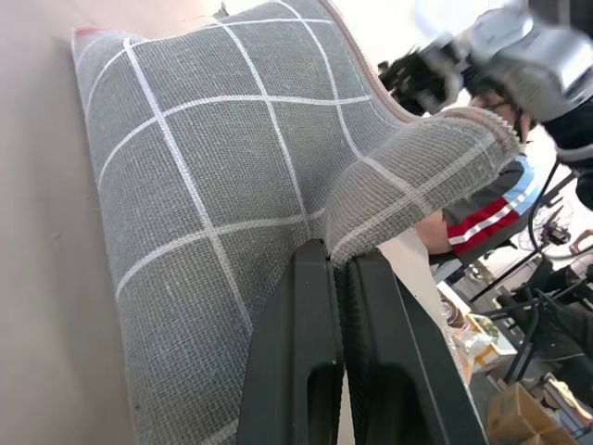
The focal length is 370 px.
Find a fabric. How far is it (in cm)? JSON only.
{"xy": [246, 139], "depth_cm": 11.5}
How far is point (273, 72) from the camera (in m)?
0.133
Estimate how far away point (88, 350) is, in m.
0.084
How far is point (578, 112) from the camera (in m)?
0.302
